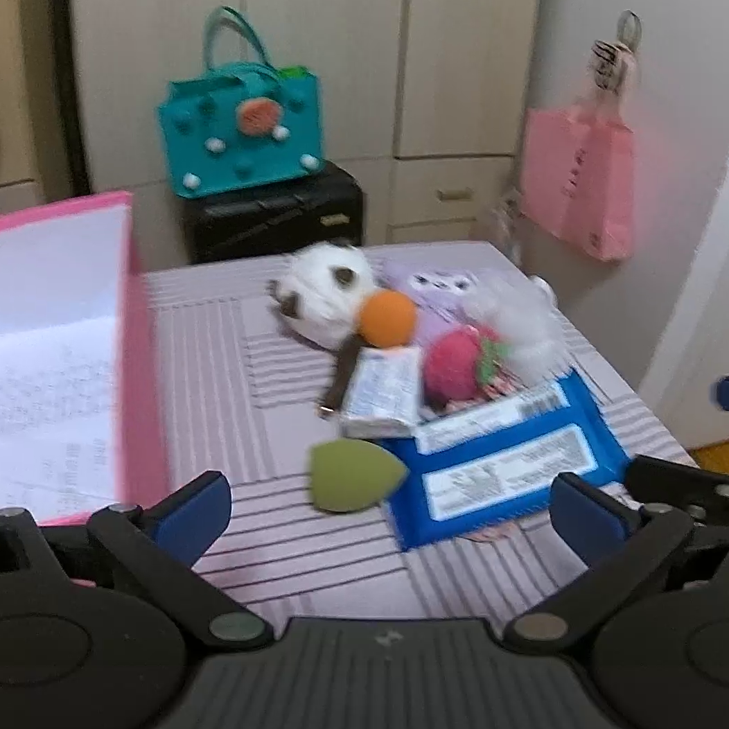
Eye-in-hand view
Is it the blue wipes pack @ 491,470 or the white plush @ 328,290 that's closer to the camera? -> The blue wipes pack.
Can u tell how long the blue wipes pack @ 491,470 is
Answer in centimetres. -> 13.1 centimetres.
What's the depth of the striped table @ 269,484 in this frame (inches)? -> 11.5 inches.
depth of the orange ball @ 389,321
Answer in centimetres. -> 35.2 centimetres.
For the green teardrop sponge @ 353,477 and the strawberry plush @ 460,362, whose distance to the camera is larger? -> The strawberry plush.
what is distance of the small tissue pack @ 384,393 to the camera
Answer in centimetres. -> 32.2 centimetres.
